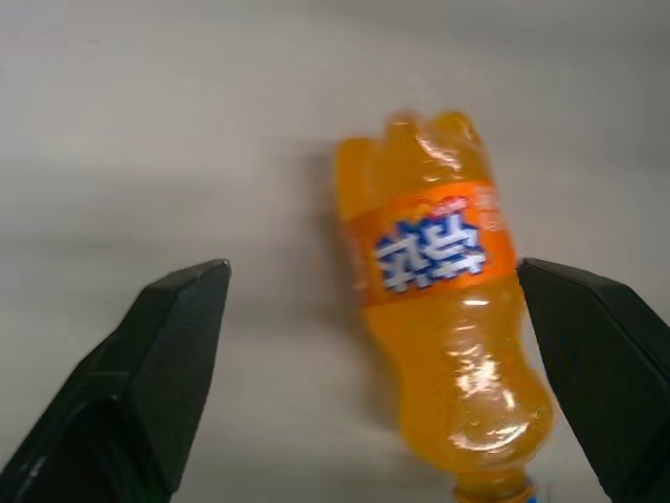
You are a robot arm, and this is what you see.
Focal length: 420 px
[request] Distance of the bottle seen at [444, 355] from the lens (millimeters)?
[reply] Its depth is about 138 mm.
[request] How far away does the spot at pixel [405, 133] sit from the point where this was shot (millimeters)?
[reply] Roughly 149 mm.
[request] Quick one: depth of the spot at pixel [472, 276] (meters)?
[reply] It's roughly 0.136 m from the lens.
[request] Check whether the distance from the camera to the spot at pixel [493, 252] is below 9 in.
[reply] yes
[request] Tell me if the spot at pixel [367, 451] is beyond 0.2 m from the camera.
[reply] no
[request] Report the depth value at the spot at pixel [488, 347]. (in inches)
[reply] The spot at pixel [488, 347] sits about 5.4 in away.
